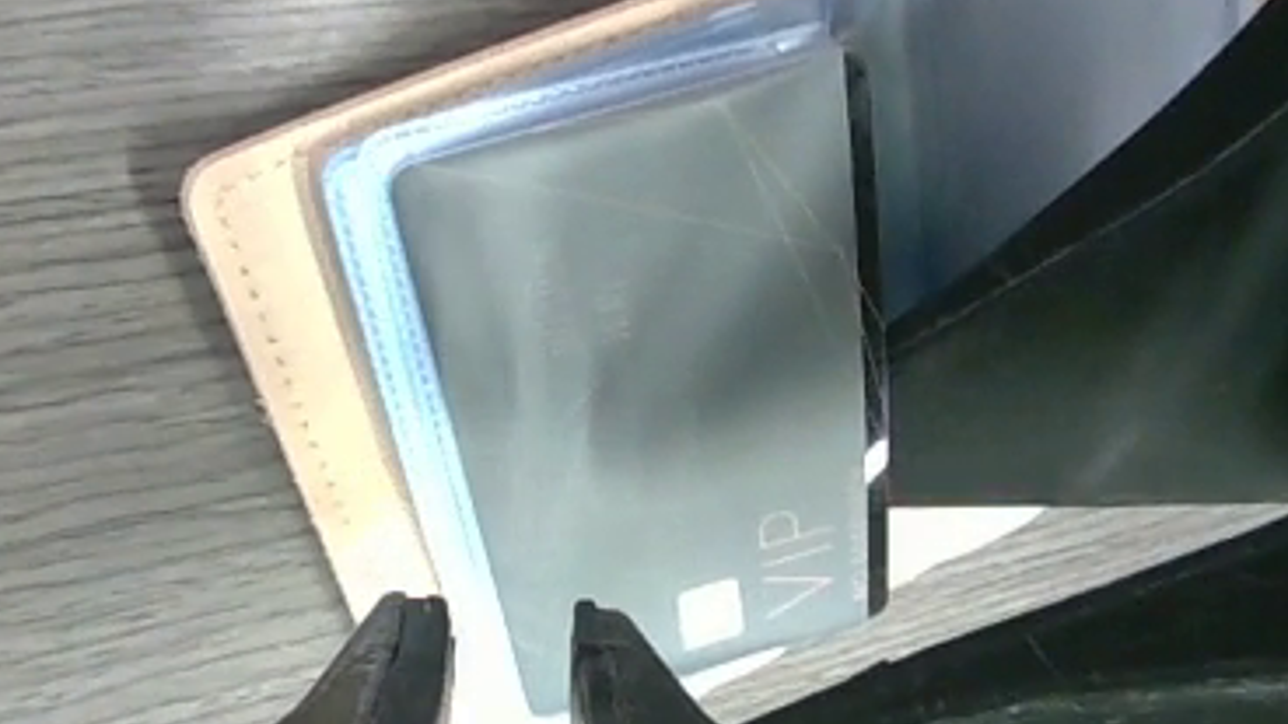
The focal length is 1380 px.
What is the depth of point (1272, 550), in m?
0.12
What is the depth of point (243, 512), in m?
0.17
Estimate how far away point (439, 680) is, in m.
0.12
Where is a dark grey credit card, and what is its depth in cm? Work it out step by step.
Pixel: (645, 278)
Edges: (457, 440), (876, 325)
Size in pixels = sqrt((876 - 457)^2 + (440 - 325)^2) = 434 px
Actual size: about 5.2 cm
Depth = focal length * actual size / size in pixels = 1380 * 5.2 / 434 = 16.5 cm
